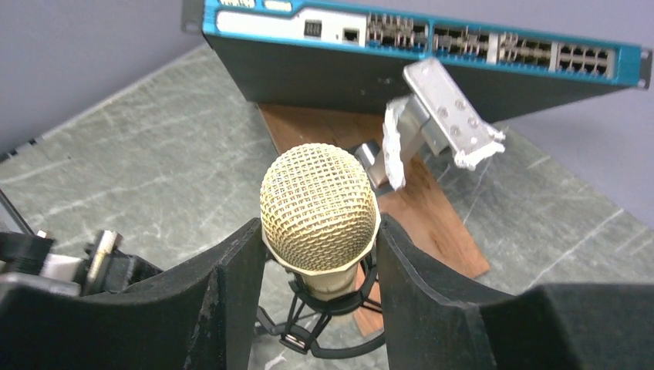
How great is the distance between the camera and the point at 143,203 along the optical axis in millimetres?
506

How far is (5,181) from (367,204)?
2.065ft

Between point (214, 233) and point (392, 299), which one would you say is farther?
point (214, 233)

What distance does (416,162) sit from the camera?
57.3 centimetres

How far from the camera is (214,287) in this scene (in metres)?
0.08

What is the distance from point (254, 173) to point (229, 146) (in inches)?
2.63

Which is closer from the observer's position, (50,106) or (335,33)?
(335,33)

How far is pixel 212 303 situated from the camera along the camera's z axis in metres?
0.08

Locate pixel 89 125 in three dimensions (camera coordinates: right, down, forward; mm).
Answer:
(-408, -98, 555)

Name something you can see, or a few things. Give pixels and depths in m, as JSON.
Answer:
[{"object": "black shock mount", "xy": [308, 340], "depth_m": 0.194}]

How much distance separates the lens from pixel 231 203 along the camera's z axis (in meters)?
0.52

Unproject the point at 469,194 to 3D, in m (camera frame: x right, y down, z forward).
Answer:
(0.233, 0.019, 0.570)

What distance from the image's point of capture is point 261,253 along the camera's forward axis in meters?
0.12

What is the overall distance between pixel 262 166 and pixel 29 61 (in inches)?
14.49

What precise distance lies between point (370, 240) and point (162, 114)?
1.843ft

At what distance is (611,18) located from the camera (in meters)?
0.44

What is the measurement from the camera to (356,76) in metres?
0.39

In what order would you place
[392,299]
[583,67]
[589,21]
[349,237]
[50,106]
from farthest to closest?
[50,106]
[589,21]
[583,67]
[349,237]
[392,299]
